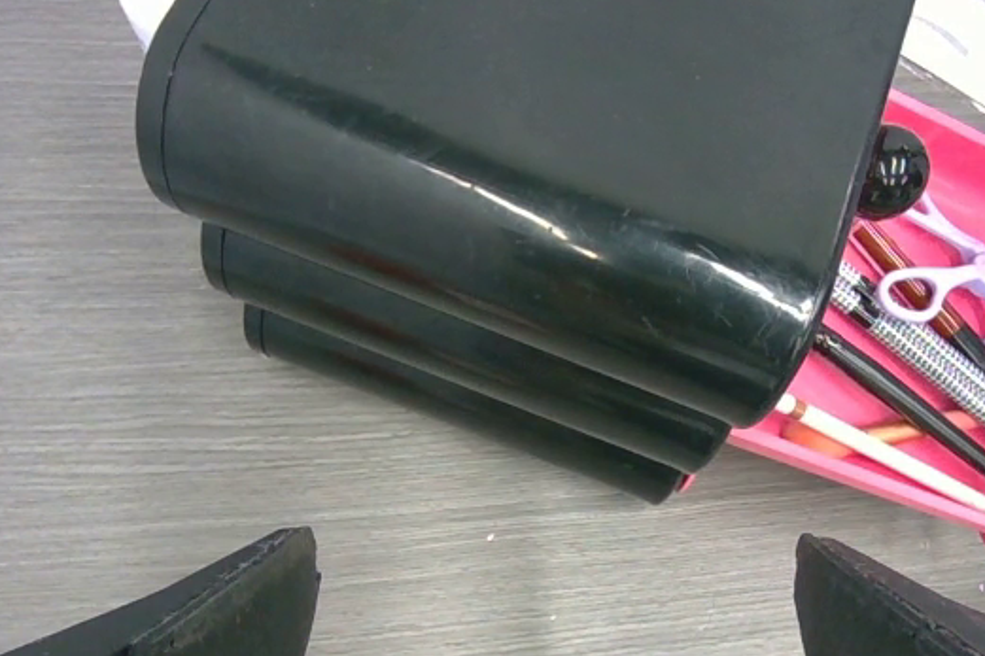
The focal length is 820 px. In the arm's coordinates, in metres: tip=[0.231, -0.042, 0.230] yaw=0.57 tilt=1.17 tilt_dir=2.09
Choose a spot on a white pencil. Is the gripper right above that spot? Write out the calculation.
White pencil: at (836, 430)
Going straight down, the gripper lands at: (496, 636)
Error right in the picture ≈ 0.126 m
Error up in the picture ≈ 0.074 m
Picture right, in the arm's axes = (cos(yaw), sin(yaw)) = (cos(0.57), sin(0.57)) = (0.842, 0.540)
Picture up, in the arm's axes = (-sin(yaw), cos(yaw)) = (-0.540, 0.842)
Move = error right · picture right + error up · picture up = 0.126 · (0.842, 0.540) + 0.074 · (-0.540, 0.842) = (0.066, 0.130) m
New position = tip + move = (0.231, -0.042) + (0.066, 0.130) = (0.297, 0.088) m
Distance to move = √(0.066² + 0.130²) = 0.146 m
Lined up (within 0.02 m)? 0.146 ≥ 0.02, so no
